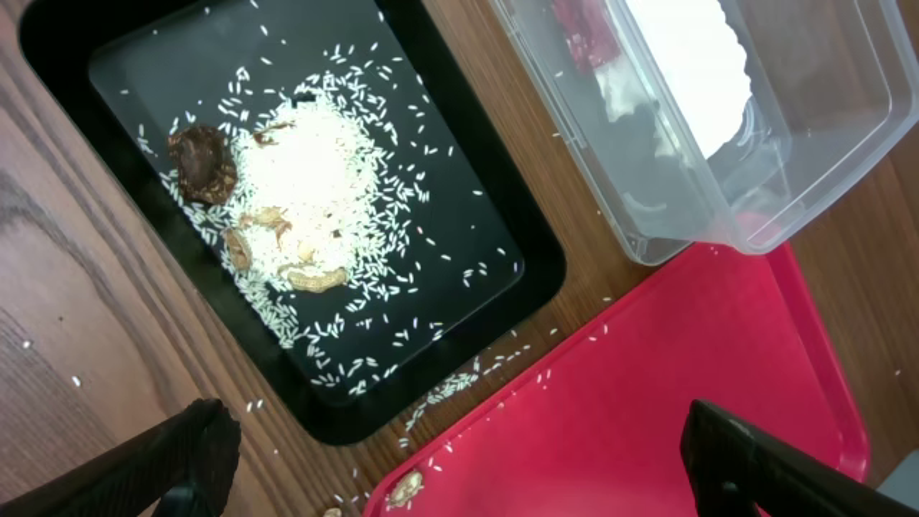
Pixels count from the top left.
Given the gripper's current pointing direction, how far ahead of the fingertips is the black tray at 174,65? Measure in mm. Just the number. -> 215
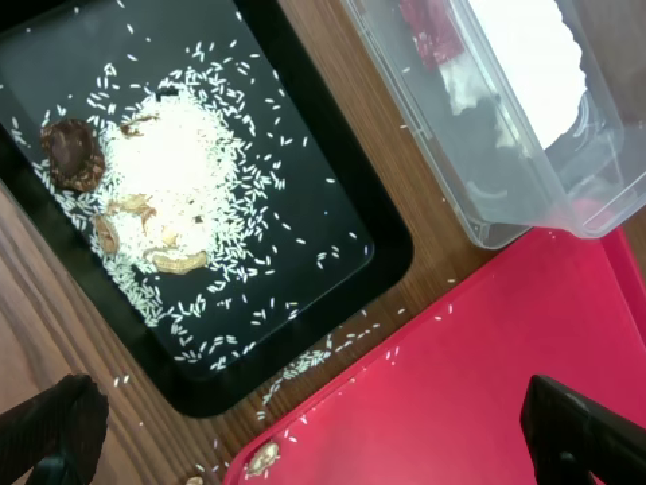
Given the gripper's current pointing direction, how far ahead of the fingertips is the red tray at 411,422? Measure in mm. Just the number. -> 179
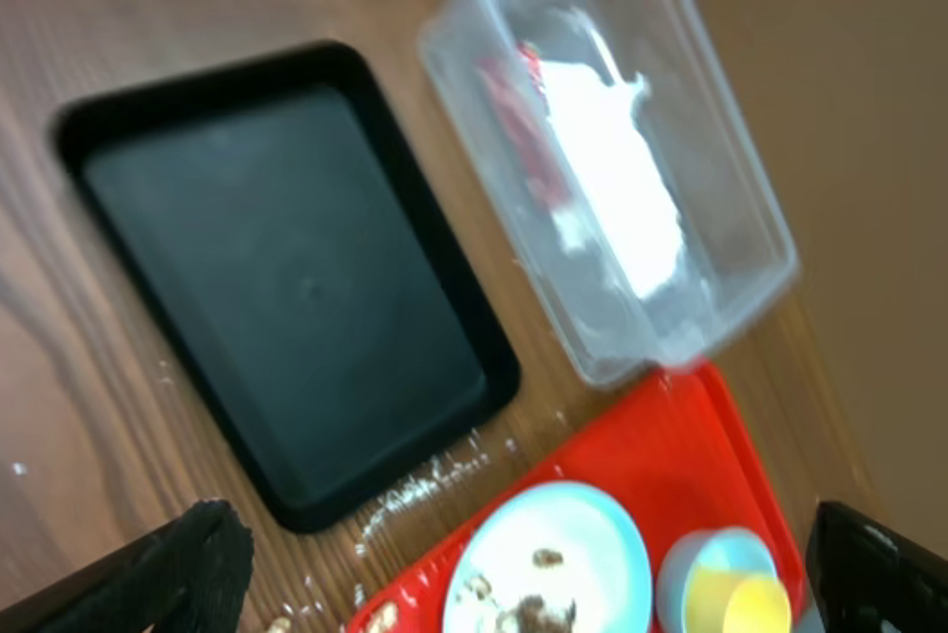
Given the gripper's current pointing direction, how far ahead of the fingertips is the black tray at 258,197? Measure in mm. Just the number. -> 308
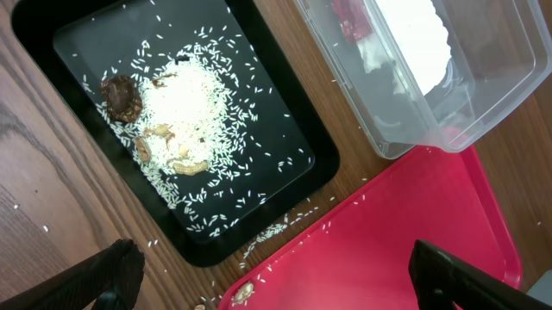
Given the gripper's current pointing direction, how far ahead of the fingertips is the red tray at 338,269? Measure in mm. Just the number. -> 179
